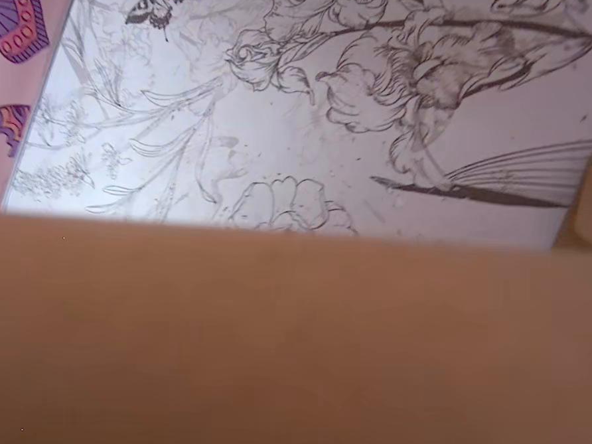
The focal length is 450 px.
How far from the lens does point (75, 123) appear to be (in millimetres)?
448

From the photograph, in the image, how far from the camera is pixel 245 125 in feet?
1.182

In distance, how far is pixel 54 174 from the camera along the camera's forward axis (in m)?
0.454

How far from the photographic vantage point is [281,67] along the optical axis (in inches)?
13.95

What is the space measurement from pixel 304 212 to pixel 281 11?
145 millimetres

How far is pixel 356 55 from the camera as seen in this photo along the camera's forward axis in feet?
1.089

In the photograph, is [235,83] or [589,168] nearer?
[589,168]

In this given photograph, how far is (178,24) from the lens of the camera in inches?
15.84

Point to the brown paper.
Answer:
(174,427)

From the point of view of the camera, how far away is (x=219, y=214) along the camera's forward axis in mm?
360

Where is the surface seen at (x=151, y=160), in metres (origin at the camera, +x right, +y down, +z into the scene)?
(-0.132, -0.053, 0.396)

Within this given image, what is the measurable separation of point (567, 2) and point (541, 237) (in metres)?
0.115

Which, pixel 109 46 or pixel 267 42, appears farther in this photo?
pixel 109 46

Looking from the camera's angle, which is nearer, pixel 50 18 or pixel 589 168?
pixel 589 168

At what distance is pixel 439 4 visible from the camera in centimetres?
31.6

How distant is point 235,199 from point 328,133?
0.268 ft

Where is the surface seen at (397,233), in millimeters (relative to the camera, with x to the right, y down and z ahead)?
(59, 8, 305)

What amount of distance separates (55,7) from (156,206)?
334 mm
